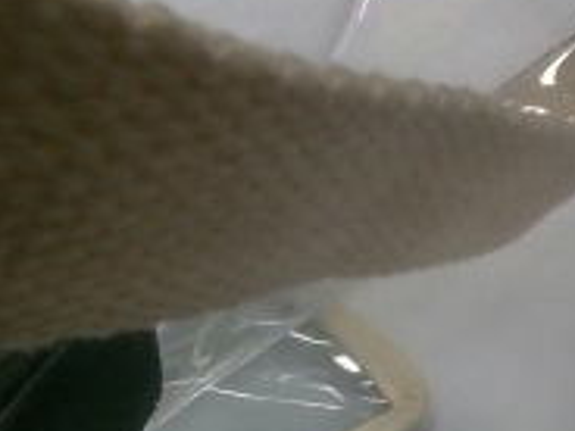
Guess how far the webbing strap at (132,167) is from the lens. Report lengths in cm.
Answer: Estimated at 3.9 centimeters.
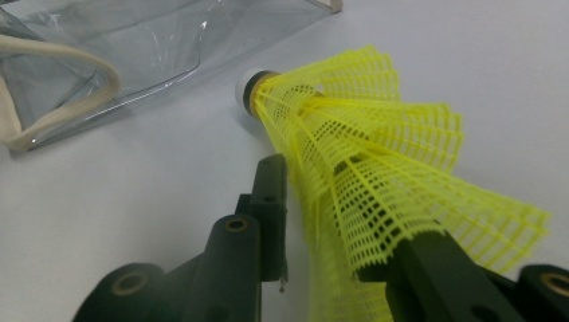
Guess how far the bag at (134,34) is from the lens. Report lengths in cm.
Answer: Estimated at 24.3 centimeters.
